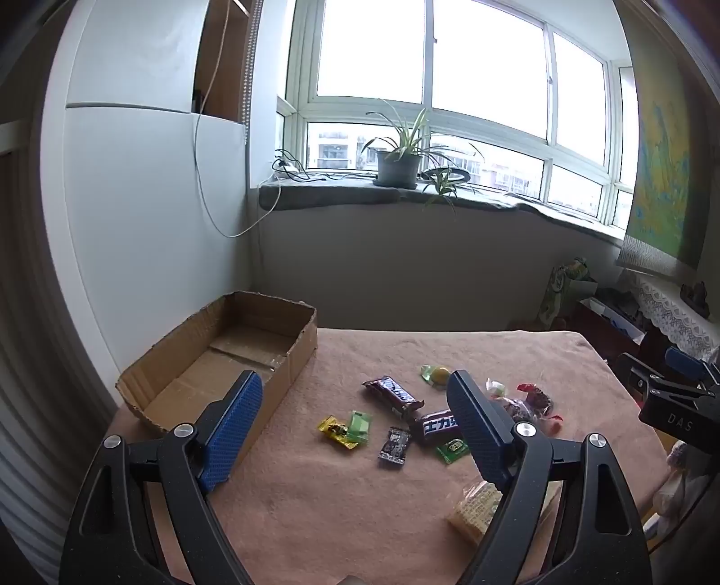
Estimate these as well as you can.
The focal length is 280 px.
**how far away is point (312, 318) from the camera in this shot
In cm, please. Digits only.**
37.0

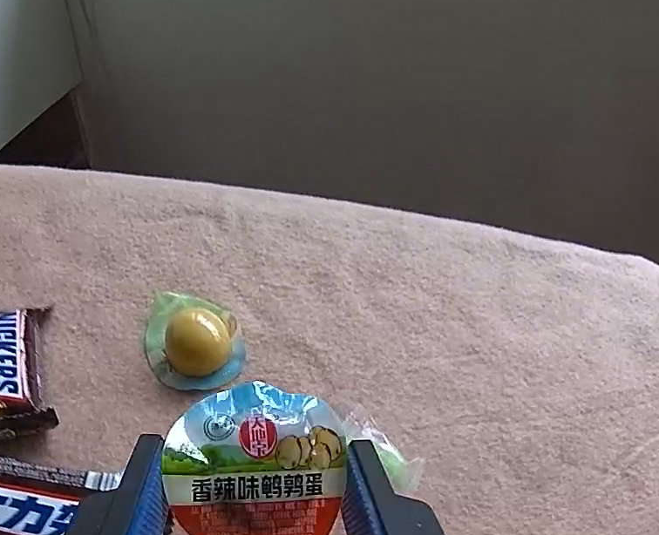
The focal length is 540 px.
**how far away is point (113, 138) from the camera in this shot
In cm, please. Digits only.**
81.6

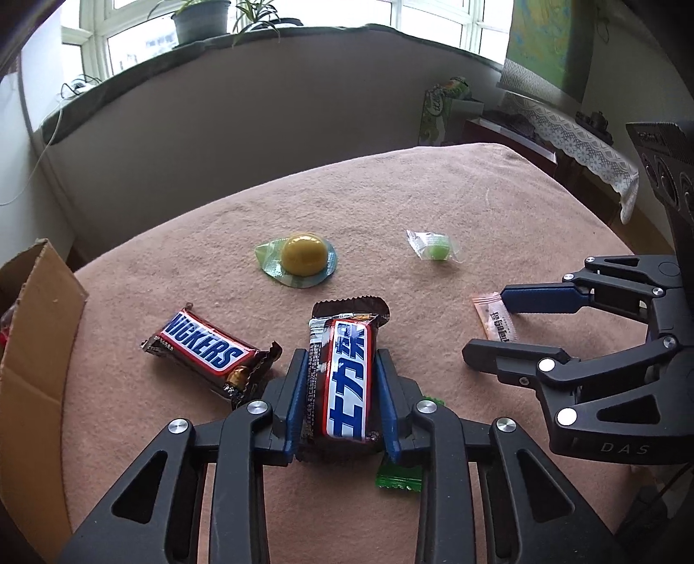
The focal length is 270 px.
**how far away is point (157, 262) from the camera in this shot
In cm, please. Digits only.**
16.6

